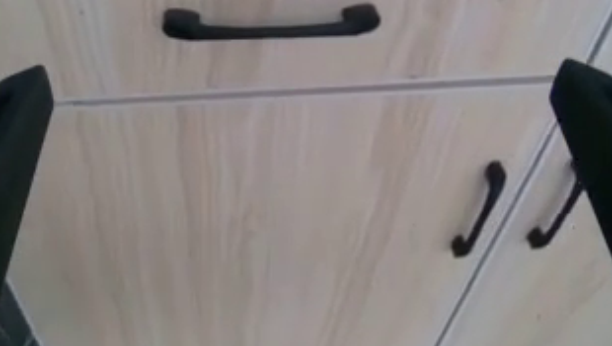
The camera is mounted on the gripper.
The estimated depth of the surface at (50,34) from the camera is 0.38 m.
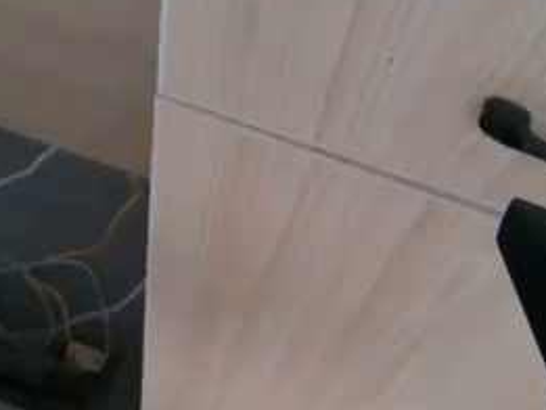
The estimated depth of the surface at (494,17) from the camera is 0.30 m.
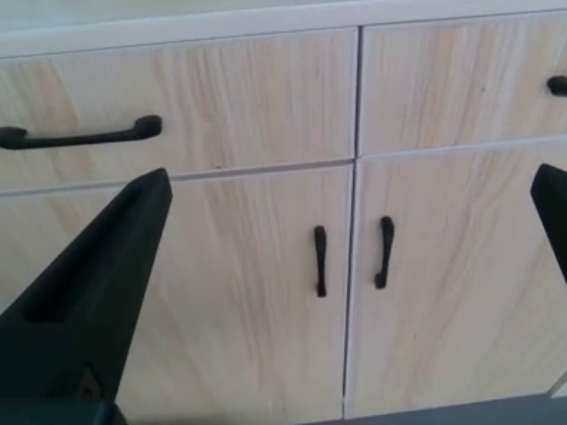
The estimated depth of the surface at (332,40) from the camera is 0.35 m.
